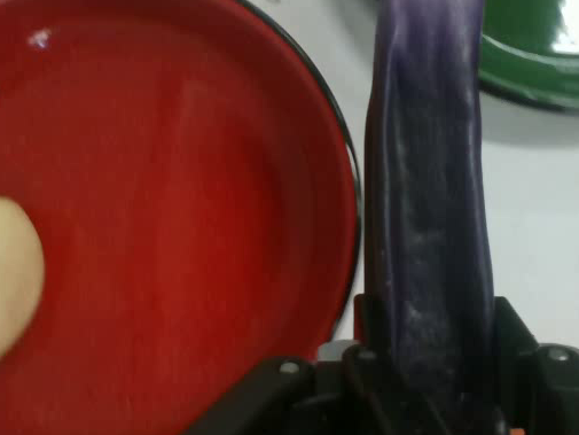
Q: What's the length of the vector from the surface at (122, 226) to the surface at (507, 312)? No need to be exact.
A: ~22 cm
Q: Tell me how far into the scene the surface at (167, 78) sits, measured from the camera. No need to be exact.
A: ~34 cm
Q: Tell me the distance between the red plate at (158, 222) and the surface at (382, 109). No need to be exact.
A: ~18 cm
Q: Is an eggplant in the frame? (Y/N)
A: Y
